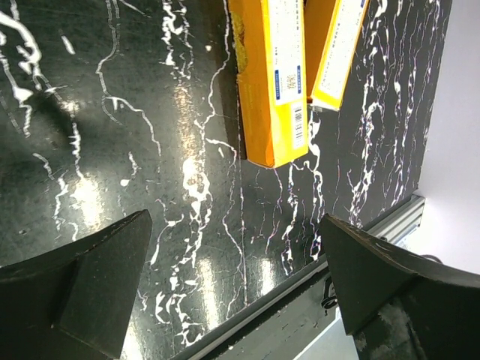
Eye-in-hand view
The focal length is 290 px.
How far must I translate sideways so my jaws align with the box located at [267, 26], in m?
It comes to 0.021 metres right.

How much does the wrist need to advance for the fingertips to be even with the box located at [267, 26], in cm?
Roughly 15.0 centimetres ahead of the tips.

